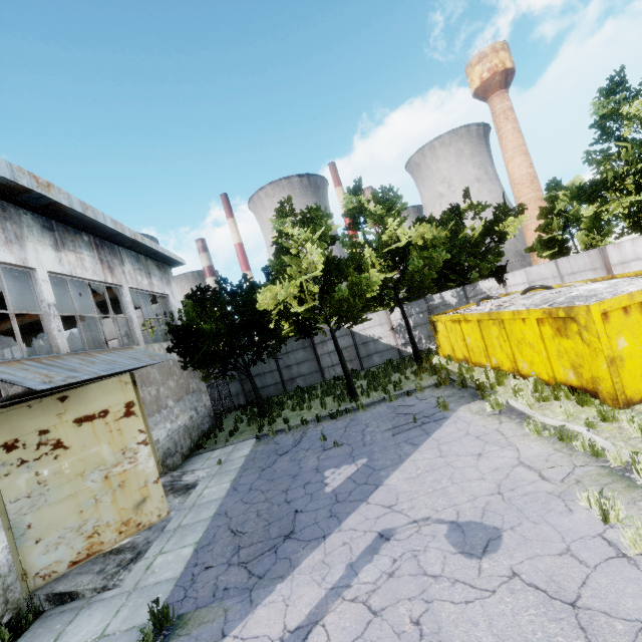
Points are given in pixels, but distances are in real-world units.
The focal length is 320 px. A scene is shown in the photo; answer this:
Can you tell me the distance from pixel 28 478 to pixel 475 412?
11.7m

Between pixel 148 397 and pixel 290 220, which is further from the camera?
pixel 290 220

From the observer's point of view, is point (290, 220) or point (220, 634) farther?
point (290, 220)

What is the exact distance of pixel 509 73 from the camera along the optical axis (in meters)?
57.0

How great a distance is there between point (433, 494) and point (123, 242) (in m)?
15.1

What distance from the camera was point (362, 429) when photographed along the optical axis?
11523mm

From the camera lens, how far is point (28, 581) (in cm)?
675

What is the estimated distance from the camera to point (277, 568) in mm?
5887

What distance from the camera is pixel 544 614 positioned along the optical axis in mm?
3803

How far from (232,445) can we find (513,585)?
12182 mm

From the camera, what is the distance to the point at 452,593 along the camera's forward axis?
4402 mm

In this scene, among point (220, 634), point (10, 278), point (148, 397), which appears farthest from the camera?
point (10, 278)

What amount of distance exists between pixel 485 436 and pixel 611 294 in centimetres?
537

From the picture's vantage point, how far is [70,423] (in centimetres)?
757

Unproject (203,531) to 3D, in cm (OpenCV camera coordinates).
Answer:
(-291, 519, 793)

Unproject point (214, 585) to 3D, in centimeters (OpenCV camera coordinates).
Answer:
(-198, 489, 594)

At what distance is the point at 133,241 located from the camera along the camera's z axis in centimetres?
1433

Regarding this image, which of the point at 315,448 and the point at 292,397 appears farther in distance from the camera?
the point at 292,397

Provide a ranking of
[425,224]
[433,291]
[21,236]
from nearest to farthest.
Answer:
1. [21,236]
2. [433,291]
3. [425,224]

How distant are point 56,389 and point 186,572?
19.6 feet

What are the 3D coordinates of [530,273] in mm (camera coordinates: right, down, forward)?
(13164, -2999, 20203)

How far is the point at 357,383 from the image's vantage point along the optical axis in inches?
762

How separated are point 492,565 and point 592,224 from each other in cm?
1838
